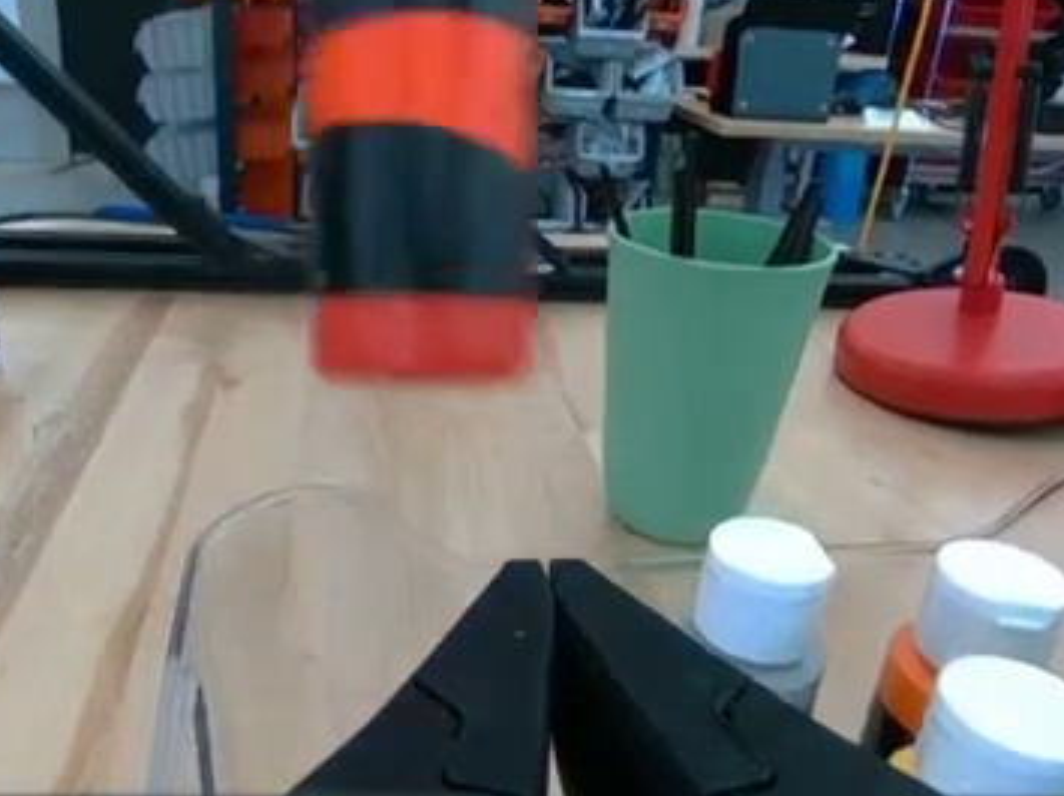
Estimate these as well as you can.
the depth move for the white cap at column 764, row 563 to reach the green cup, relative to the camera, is farther
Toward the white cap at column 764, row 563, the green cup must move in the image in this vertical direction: down.
